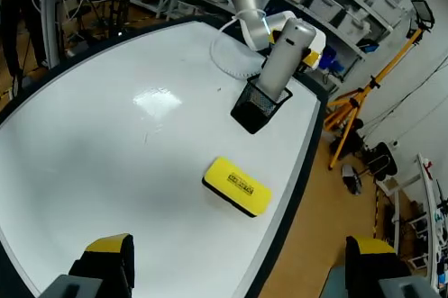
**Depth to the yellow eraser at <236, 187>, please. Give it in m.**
0.292 metres

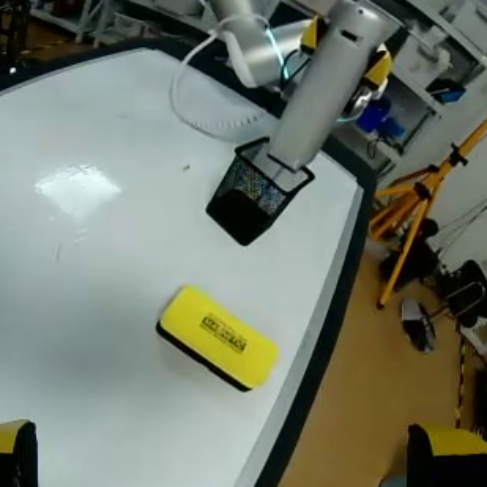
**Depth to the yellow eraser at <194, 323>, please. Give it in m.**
0.292 metres

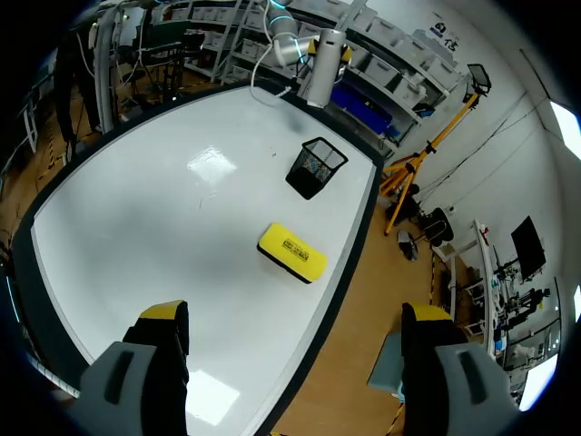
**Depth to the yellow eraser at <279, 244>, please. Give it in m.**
0.292 metres

